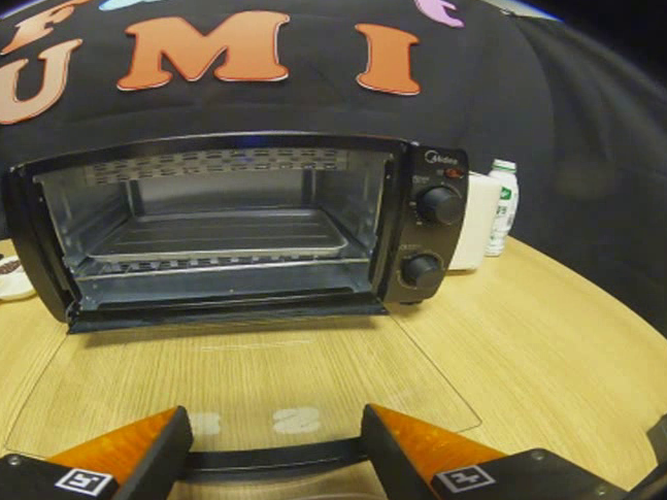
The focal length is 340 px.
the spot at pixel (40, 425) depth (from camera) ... 5.5 in
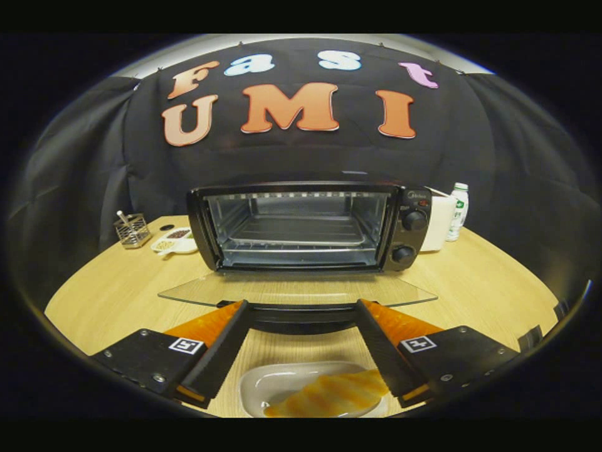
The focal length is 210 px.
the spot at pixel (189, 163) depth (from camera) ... 33.9 in
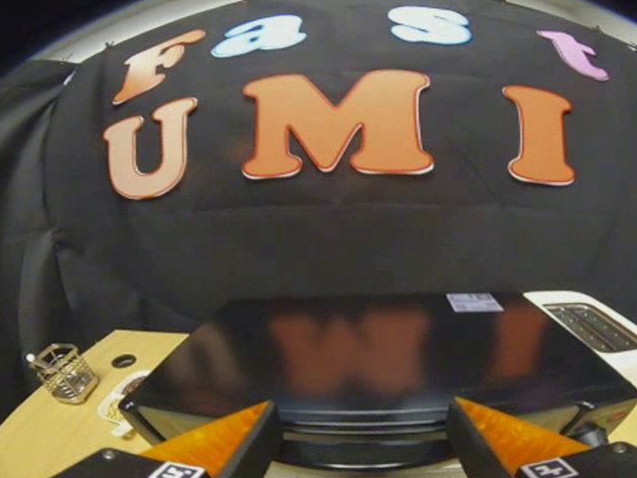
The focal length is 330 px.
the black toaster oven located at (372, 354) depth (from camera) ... 9.3 in
